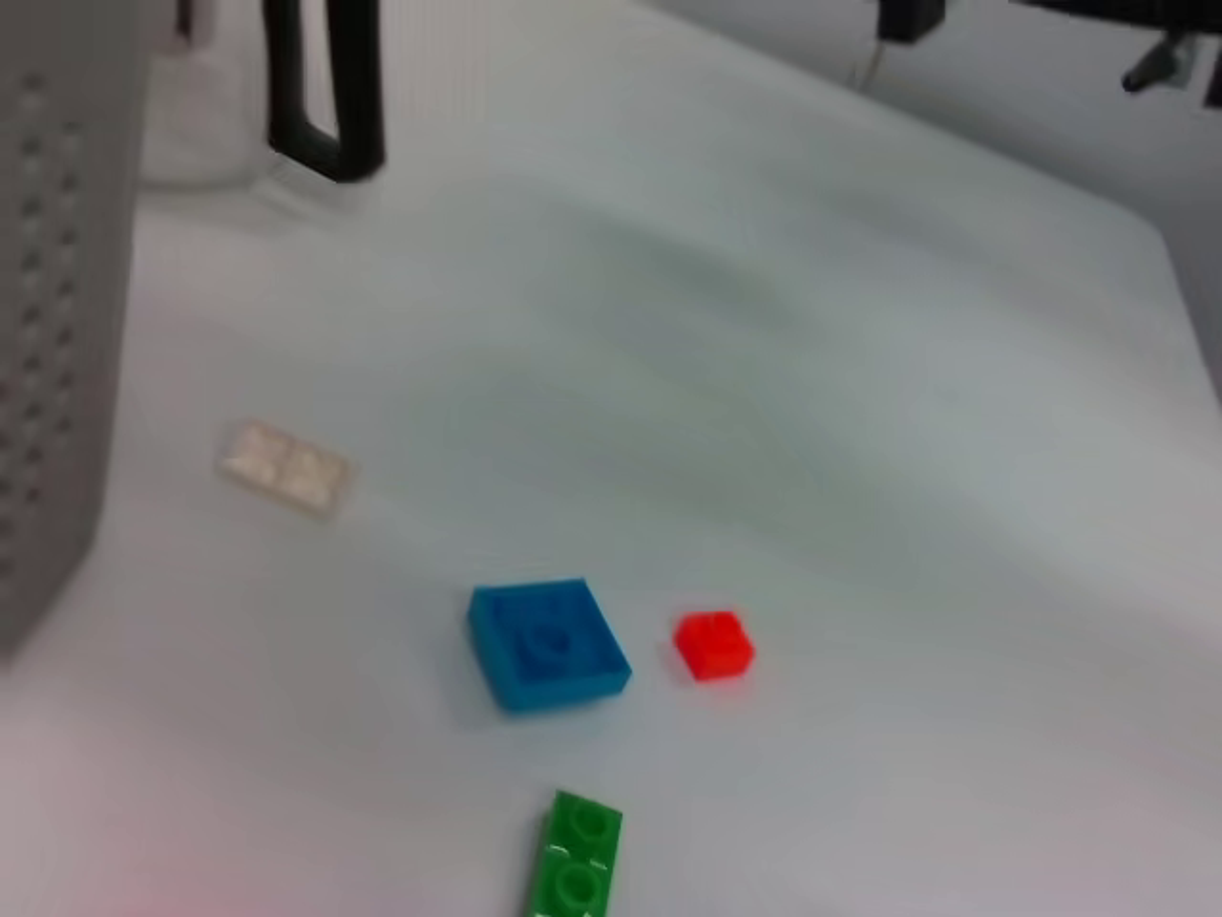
the blue block located at x=548, y=654 how wide
A) 0.018 m
B) 0.034 m
Answer: B) 0.034 m
Which is nearer in depth, the blue block located at x=548, y=654 or the green block located at x=575, y=868?
A) the green block
B) the blue block
Answer: A) the green block
How far from the green block located at x=575, y=868 is the blue block located at x=548, y=654?
A) 0.035 m
B) 0.056 m
Answer: B) 0.056 m
